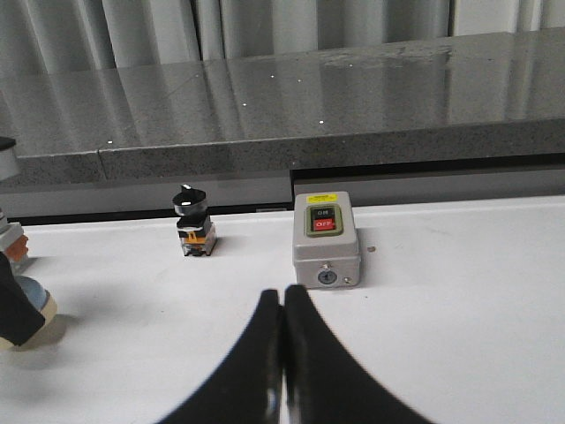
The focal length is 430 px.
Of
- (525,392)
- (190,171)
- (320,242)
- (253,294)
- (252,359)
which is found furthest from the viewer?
(190,171)

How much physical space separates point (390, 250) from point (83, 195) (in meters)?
0.38

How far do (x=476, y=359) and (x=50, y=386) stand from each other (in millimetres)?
311

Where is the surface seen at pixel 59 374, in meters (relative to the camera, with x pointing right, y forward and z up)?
(-0.175, 0.337, -0.132)

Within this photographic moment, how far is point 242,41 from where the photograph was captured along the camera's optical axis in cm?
106.1

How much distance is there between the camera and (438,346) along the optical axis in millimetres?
318

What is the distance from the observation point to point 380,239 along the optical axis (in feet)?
1.49

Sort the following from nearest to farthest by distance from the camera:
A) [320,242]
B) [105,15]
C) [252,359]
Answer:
[252,359], [320,242], [105,15]

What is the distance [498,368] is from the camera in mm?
295

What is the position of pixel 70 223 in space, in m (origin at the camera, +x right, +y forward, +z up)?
(-0.282, 0.569, -0.028)

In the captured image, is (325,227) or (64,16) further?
(64,16)

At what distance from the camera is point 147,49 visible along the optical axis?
109.1 centimetres

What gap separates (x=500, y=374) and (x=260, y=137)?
12.80 inches

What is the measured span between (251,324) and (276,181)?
0.43 m

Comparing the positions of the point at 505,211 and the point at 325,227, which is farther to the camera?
the point at 505,211

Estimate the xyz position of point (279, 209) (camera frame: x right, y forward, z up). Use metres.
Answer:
(-0.008, 0.540, -0.009)

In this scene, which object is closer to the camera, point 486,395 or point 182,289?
point 486,395

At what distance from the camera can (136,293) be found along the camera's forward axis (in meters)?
0.42

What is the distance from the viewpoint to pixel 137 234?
20.58 inches

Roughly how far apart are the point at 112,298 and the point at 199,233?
0.334ft

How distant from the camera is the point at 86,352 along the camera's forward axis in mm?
354

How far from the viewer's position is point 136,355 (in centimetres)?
34.7

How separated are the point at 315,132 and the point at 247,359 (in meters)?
0.43
